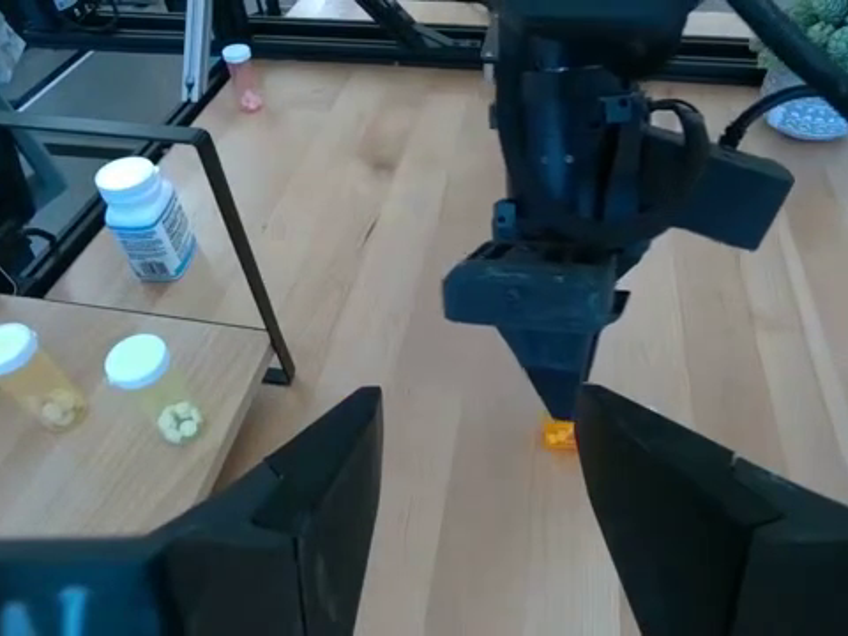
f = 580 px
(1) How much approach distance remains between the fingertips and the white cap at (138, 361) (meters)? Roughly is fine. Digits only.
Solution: 0.14
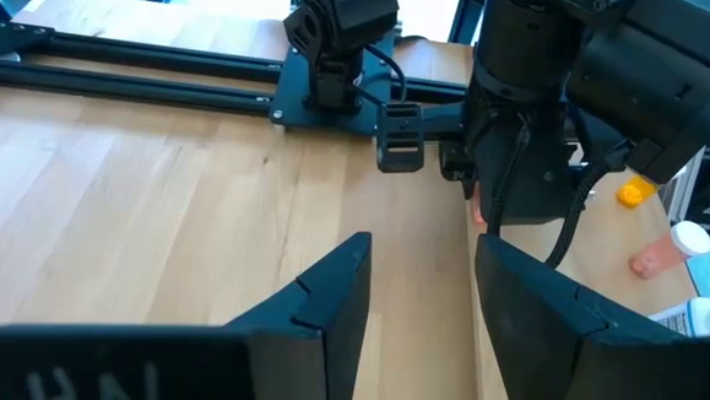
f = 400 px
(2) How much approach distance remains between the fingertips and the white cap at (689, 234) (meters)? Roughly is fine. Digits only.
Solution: 0.17
